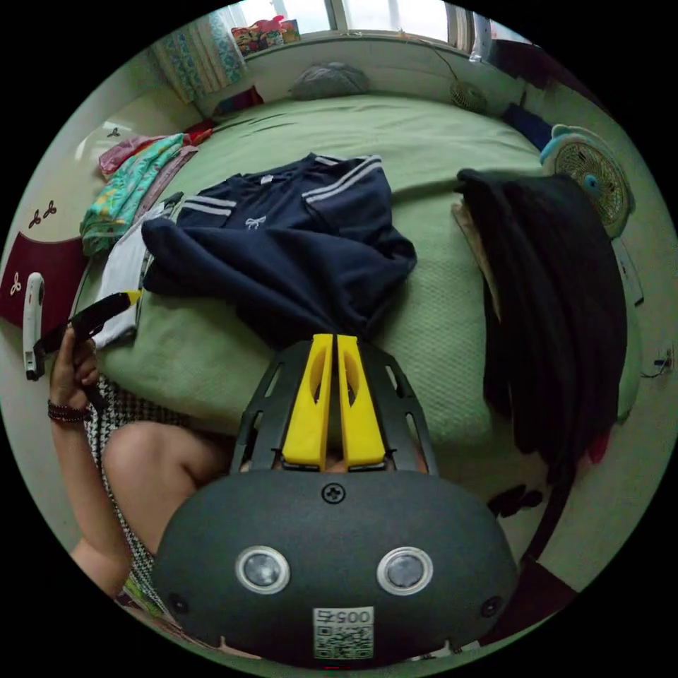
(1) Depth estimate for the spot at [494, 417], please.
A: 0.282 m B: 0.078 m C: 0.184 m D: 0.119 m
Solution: C
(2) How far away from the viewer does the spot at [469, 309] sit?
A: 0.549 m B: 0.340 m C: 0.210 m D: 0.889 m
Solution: C
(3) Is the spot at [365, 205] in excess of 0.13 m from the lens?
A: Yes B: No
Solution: A
